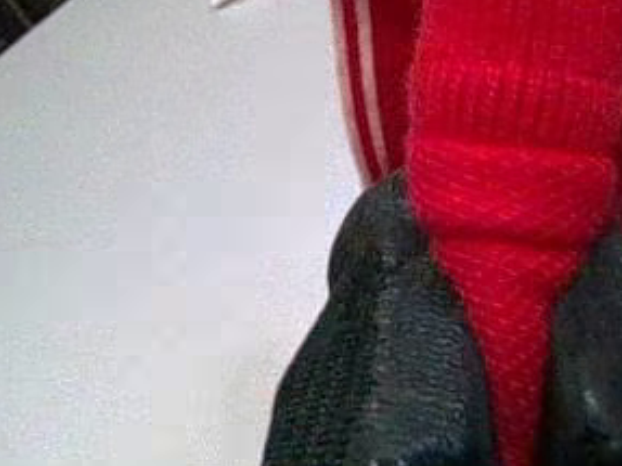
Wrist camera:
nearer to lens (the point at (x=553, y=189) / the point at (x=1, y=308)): The point at (x=553, y=189)
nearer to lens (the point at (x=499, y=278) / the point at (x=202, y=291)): The point at (x=499, y=278)
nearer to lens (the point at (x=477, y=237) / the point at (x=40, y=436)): The point at (x=477, y=237)
